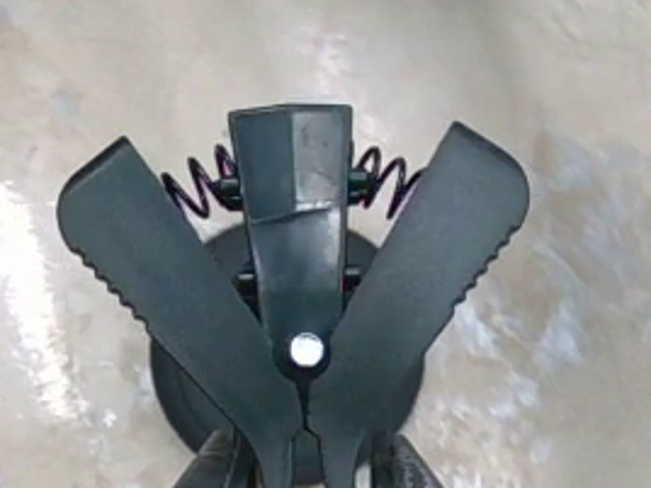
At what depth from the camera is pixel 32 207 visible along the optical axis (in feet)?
1.52

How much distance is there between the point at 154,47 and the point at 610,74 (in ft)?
0.66

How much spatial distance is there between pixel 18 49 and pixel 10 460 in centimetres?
18.5

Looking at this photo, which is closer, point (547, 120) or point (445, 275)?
point (445, 275)

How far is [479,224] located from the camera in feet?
0.37

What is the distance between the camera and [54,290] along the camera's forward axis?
45.3cm

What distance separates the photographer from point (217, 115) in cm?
47.1

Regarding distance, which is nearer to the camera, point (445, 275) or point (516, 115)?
point (445, 275)

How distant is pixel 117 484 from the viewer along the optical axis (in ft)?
1.40

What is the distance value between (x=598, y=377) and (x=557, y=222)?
2.68 inches

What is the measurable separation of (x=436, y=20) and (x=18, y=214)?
203 millimetres

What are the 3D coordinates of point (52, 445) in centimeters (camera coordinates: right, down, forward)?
(-11.4, 8.4, 43.3)

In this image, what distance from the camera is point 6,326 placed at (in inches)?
17.69

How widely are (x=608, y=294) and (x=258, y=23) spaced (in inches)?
7.69

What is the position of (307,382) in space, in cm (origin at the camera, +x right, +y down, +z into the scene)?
(-0.2, 1.4, 10.9)

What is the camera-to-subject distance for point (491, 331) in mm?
437

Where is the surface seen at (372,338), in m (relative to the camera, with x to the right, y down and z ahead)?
(0.005, 0.010, 0.111)

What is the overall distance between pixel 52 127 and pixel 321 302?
389 millimetres

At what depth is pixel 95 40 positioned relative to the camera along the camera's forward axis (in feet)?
1.59

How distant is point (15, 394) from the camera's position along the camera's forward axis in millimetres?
440
